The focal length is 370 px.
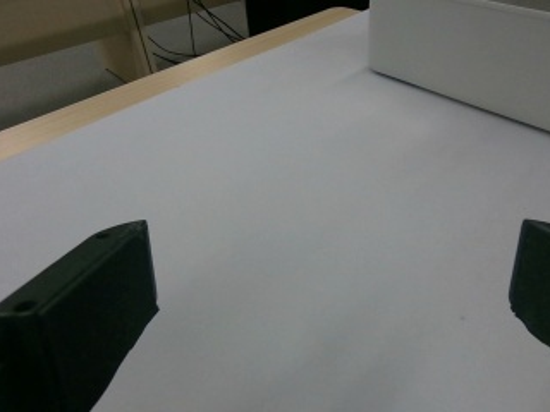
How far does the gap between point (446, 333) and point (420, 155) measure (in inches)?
6.46

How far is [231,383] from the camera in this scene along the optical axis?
0.187m

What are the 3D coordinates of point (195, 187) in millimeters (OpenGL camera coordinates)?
(-62, 14, -297)

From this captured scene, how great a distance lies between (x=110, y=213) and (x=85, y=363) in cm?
23.0

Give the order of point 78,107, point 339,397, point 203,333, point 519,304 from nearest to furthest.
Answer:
point 519,304 → point 339,397 → point 203,333 → point 78,107

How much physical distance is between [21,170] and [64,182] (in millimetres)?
44

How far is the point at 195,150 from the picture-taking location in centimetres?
33.4

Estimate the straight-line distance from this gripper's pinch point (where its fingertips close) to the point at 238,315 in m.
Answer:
0.122

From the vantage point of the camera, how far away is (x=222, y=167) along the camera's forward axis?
0.313 meters

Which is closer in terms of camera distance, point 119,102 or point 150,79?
point 119,102

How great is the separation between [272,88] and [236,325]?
0.921 ft

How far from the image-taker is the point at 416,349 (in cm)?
19.3

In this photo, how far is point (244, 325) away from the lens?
210 millimetres

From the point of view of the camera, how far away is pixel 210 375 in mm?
191

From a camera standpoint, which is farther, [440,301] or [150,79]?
[150,79]

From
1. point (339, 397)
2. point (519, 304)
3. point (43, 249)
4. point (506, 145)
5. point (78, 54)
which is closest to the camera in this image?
point (519, 304)

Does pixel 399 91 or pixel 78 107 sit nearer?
pixel 399 91

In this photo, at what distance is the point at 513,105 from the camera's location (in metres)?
0.321

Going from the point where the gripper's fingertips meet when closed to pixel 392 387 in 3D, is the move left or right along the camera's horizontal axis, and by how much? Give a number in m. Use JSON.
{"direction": "right", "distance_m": 0.040}

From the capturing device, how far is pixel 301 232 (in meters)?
0.257

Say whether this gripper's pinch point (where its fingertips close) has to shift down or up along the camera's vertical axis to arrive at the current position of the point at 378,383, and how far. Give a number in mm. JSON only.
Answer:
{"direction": "down", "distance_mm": 81}

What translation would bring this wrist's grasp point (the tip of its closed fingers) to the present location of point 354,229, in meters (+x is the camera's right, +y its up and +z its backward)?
(0.038, -0.009, -0.144)

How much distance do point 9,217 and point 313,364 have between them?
240mm

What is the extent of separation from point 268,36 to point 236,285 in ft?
1.471

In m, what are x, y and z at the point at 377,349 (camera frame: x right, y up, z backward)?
(0.055, -0.076, -0.195)

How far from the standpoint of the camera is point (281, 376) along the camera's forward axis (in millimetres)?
188

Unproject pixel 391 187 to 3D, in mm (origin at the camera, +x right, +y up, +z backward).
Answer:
(90, 14, -284)
